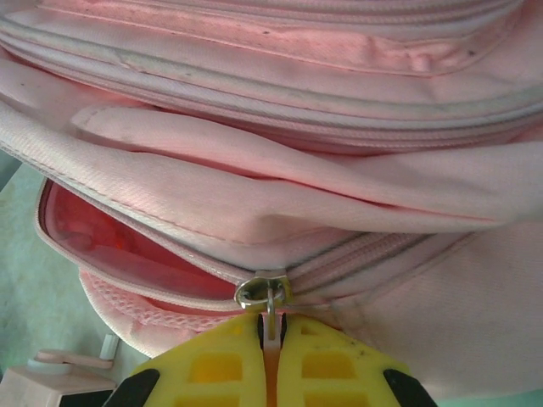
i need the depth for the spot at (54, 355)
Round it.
Around 27 cm.
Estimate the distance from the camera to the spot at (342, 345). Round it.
7 cm, roughly.
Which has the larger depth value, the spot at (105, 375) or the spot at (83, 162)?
The farther one is the spot at (105, 375).
